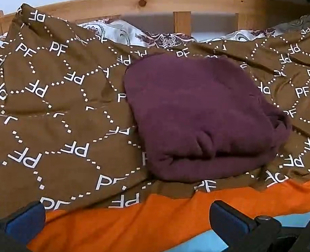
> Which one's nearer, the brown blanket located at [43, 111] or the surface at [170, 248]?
I'd say the surface at [170, 248].
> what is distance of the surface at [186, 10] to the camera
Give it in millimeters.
Approximately 644 mm.
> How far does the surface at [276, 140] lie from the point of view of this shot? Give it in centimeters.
Depth: 29.4 cm.
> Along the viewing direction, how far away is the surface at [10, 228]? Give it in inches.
About 3.5 in from the camera.
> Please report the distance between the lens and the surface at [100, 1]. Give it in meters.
Looks like 0.598 m.
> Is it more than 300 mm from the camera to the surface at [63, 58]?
yes
